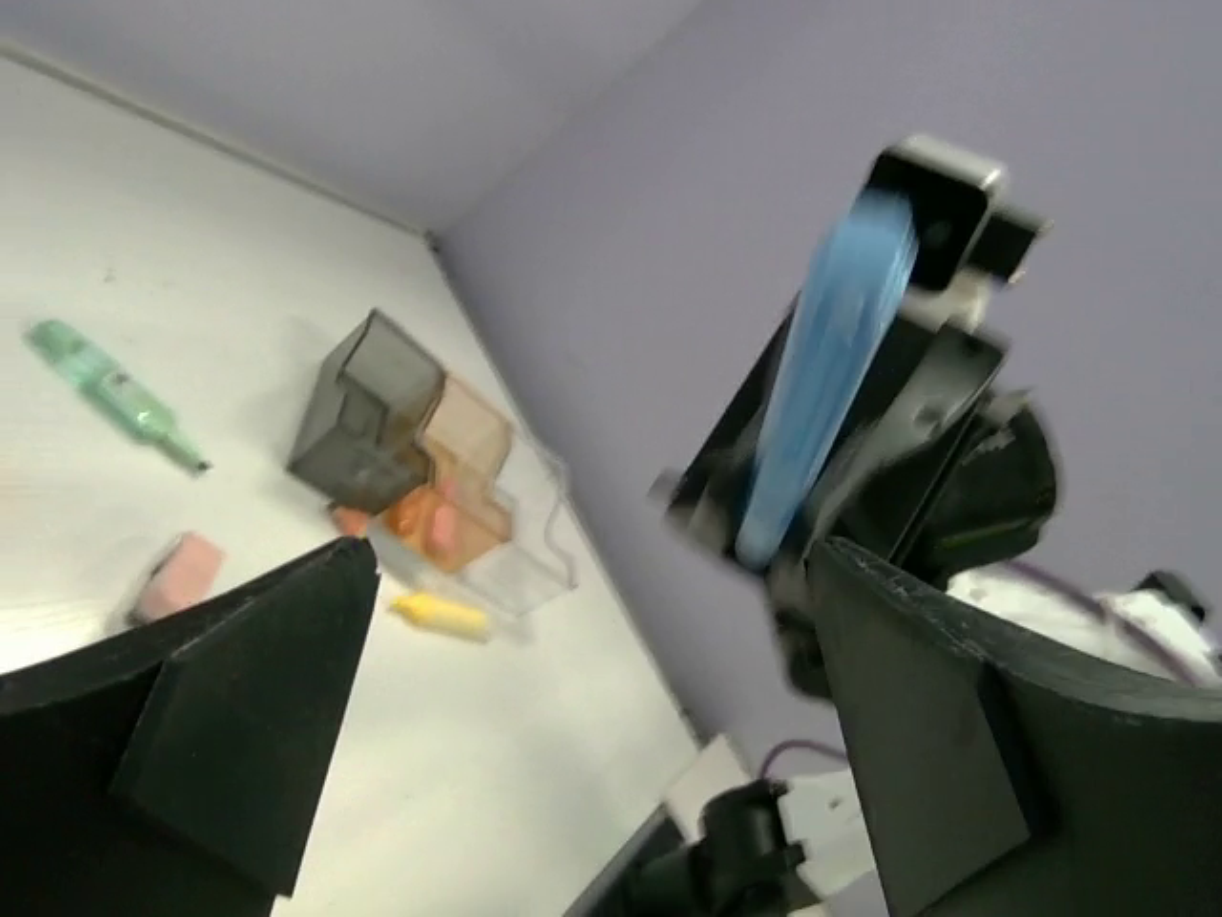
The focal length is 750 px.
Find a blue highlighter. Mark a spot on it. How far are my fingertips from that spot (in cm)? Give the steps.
Where the fingertips would meet: pixel (587, 551), depth ~ 14.9 cm
Blue highlighter: pixel (863, 262), depth ~ 10.8 cm
Ahead = object depth - fingertip depth = 10.8 - 14.9 = -4.1 cm
Right of the fingertips ~ 4.2 cm
Down from the fingertips ~ -4.6 cm
Total distance = sqrt(ahead**2 + right**2 + down**2) = sqrt((-4.1)**2 + 4.2**2 + (-4.6)**2) = 7.5 cm
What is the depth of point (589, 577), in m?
0.799
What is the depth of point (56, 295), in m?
0.442
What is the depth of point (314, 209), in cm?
75.8
